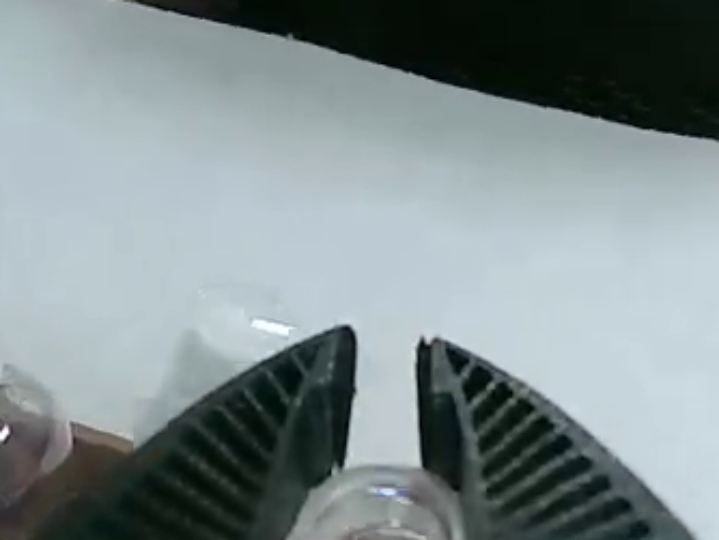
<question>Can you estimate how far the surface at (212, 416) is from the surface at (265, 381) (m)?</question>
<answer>0.010 m</answer>
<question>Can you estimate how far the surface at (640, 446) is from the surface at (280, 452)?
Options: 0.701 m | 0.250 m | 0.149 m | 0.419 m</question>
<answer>0.250 m</answer>
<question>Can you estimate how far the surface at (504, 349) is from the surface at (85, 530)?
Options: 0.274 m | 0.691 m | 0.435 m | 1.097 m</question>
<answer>0.274 m</answer>
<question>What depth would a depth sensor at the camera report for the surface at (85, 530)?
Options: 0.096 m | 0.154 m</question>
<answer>0.096 m</answer>
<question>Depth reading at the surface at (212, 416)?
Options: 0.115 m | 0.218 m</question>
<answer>0.115 m</answer>
